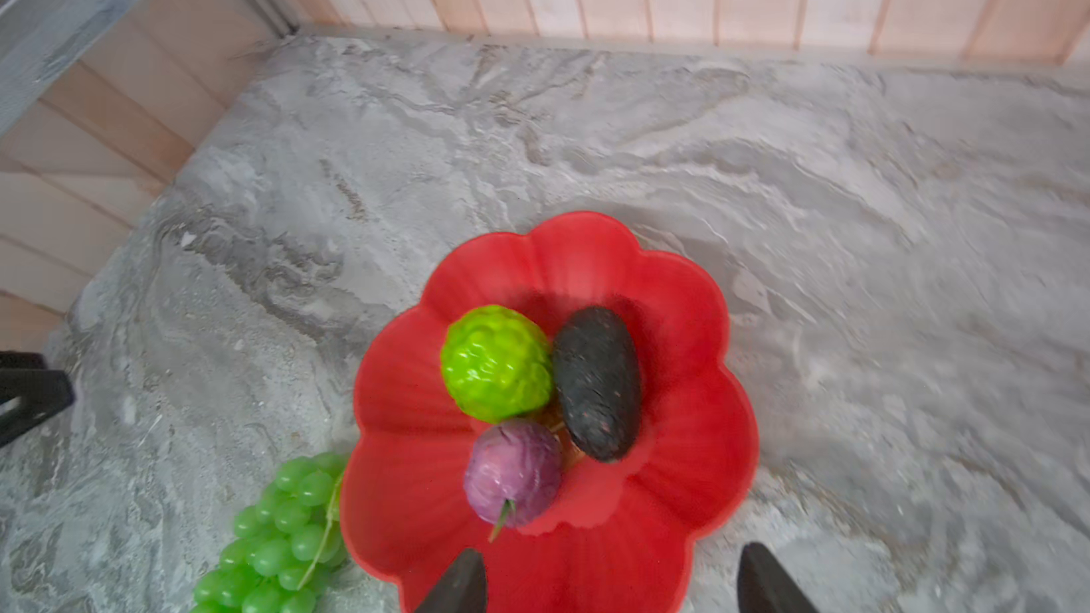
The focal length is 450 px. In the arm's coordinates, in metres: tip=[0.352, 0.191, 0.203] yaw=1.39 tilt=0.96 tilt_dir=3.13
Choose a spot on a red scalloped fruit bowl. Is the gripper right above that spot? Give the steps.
Red scalloped fruit bowl: at (586, 575)
Where the gripper would land: (670, 565)
Error right in the image ≈ -0.050 m
Error up in the image ≈ -0.005 m
Image right, in the arm's axes = (cos(yaw), sin(yaw)) = (cos(1.39), sin(1.39)) = (0.180, 0.984)
Image up, in the arm's axes = (-sin(yaw), cos(yaw)) = (-0.984, 0.180)
Move = error right × image right + error up × image up = -0.050 × (0.180, 0.984) + (-0.005) × (-0.984, 0.180) = (-0.004, -0.050) m
New position = tip + move = (0.352, 0.191) + (-0.004, -0.050) = (0.348, 0.141) m
Length of the move = √((-0.004)² + (-0.050)²) = 0.050 m
Lined up (within 0.02 m)? 0.050 ≥ 0.02, so no
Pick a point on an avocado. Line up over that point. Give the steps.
Avocado: at (595, 356)
Where the gripper would land: (670, 565)
Error right in the image ≈ -0.035 m
Error up in the image ≈ 0.102 m
Image right, in the arm's axes = (cos(yaw), sin(yaw)) = (cos(1.39), sin(1.39)) = (0.180, 0.984)
Image up, in the arm's axes = (-sin(yaw), cos(yaw)) = (-0.984, 0.180)
Move = error right × image right + error up × image up = -0.035 × (0.180, 0.984) + 0.102 × (-0.984, 0.180) = (-0.107, -0.016) m
New position = tip + move = (0.352, 0.191) + (-0.107, -0.016) = (0.245, 0.175) m
Length of the move = √((-0.107)² + (-0.016)²) = 0.108 m
Lined up before the move (within 0.02 m)? 0.108 ≥ 0.02, so no
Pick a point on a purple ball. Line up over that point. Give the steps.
Purple ball: at (515, 459)
Where the gripper would land: (670, 565)
Error right in the image ≈ -0.080 m
Error up in the image ≈ 0.049 m
Image right, in the arm's axes = (cos(yaw), sin(yaw)) = (cos(1.39), sin(1.39)) = (0.180, 0.984)
Image up, in the arm's axes = (-sin(yaw), cos(yaw)) = (-0.984, 0.180)
Move = error right × image right + error up × image up = -0.080 × (0.180, 0.984) + 0.049 × (-0.984, 0.180) = (-0.063, -0.070) m
New position = tip + move = (0.352, 0.191) + (-0.063, -0.070) = (0.289, 0.121) m
Length of the move = √((-0.063)² + (-0.070)²) = 0.094 m
Lined up before the move (within 0.02 m)? 0.094 ≥ 0.02, so no
